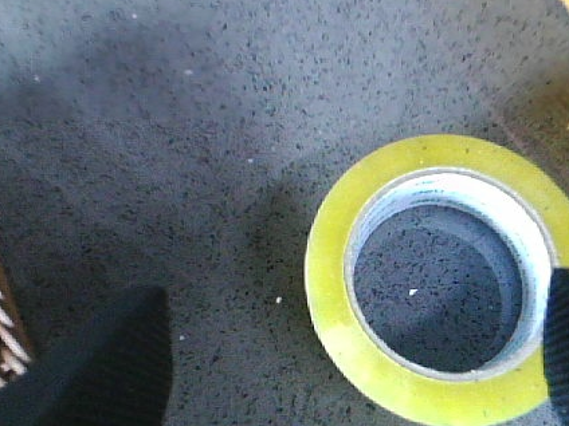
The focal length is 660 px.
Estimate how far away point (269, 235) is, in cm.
31.2
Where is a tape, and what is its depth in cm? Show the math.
Pixel: (470, 174)
Endpoints: (391, 411), (494, 145)
Span in the image = sqrt((494 - 391)^2 + (411 - 145)^2) = 285 px
True span: about 11.2 cm
Depth = focal length * true span / span in the image = 660 * 11.2 / 285 = 25.9 cm
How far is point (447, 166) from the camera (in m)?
0.271
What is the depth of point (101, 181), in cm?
32.0
